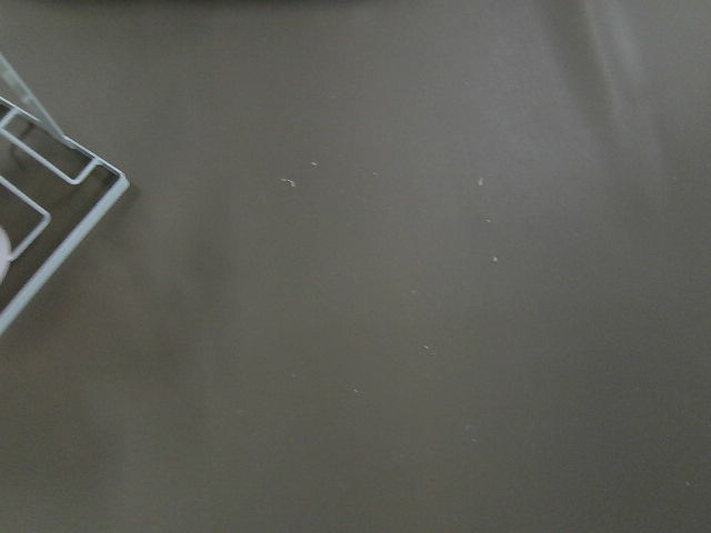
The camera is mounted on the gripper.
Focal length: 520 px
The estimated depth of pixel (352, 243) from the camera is 16.5 in.
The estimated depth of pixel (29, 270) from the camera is 14.8 in.
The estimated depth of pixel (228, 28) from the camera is 17.9 in.
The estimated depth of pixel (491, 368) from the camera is 16.0 in.
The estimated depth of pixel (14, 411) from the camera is 13.8 in.
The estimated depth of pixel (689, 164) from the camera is 19.2 in.
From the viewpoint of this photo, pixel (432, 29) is 19.1 in away.
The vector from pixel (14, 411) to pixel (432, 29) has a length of 18.3 in.
